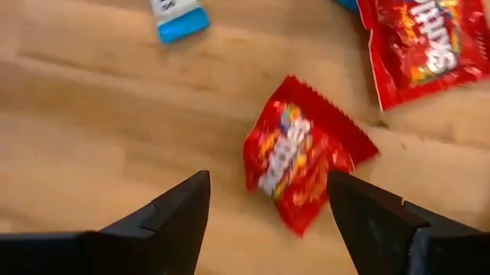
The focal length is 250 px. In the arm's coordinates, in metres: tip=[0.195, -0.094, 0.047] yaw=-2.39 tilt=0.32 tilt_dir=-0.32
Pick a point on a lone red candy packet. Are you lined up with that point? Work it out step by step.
Lone red candy packet: at (304, 165)
Spot straight below the gripper: (278, 162)
Gap right in the image ≈ 0.016 m
Gap up in the image ≈ -0.002 m
Image right, in the arm's axes = (cos(yaw), sin(yaw)) = (cos(-2.39), sin(-2.39)) = (-0.731, -0.683)
Image up, in the arm's axes = (-sin(yaw), cos(yaw)) = (0.683, -0.731)
Move = gap right · image right + gap up · image up = 0.016 · (-0.731, -0.683) + (-0.002) · (0.683, -0.731) = (-0.013, -0.009) m
New position = tip + move = (0.195, -0.094) + (-0.013, -0.009) = (0.182, -0.103) m
Length of the move = √((-0.013)² + (-0.009)²) = 0.016 m
Lined up (within 0.02 m)? 0.016 < 0.02, so yes
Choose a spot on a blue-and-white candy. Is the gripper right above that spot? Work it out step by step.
Blue-and-white candy: at (176, 18)
Spot straight below the gripper: (278, 162)
Gap right in the image ≈ -0.068 m
Gap up in the image ≈ 0.092 m
Image right, in the arm's axes = (cos(yaw), sin(yaw)) = (cos(-2.39), sin(-2.39)) = (-0.731, -0.683)
Image up, in the arm's axes = (-sin(yaw), cos(yaw)) = (0.683, -0.731)
Move = gap right · image right + gap up · image up = -0.068 · (-0.731, -0.683) + 0.092 · (0.683, -0.731) = (0.113, -0.021) m
New position = tip + move = (0.195, -0.094) + (0.113, -0.021) = (0.308, -0.115) m
Length of the move = √(0.113² + (-0.021)²) = 0.115 m
Lined up (within 0.02 m)? 0.115 ≥ 0.02, so no
